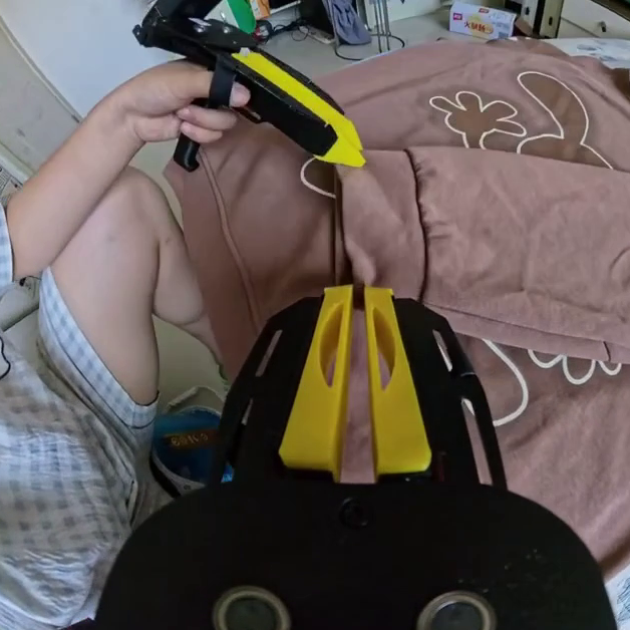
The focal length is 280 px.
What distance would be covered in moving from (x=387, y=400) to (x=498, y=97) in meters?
0.367

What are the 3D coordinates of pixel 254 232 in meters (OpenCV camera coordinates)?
(-0.054, -0.070, 0.235)

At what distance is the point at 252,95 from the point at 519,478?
0.304m

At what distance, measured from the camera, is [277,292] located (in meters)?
0.211

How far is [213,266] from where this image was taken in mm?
245

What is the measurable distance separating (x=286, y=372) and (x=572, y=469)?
0.642 ft

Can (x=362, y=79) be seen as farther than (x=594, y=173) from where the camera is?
Yes

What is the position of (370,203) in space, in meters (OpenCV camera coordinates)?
(0.036, -0.075, 0.175)

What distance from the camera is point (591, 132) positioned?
17.0 cm

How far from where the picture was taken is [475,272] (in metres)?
0.163

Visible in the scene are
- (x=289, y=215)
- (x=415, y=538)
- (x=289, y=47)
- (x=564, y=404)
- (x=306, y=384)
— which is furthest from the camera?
(x=289, y=47)

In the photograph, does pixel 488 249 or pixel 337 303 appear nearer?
pixel 337 303

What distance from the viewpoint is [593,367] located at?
129mm

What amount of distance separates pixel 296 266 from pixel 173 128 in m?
0.161

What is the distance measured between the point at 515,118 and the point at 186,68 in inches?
12.63

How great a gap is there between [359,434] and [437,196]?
0.563 ft

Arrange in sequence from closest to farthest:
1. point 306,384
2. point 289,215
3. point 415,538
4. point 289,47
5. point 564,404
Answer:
point 415,538, point 306,384, point 564,404, point 289,215, point 289,47

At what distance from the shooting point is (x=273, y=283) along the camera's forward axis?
215 millimetres

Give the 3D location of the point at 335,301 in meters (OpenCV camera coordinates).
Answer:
(0.008, -0.005, 0.109)

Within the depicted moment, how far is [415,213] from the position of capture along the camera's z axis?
0.176 meters

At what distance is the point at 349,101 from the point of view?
26.1 centimetres

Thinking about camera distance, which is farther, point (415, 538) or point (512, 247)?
point (512, 247)

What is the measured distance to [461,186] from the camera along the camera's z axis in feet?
0.571
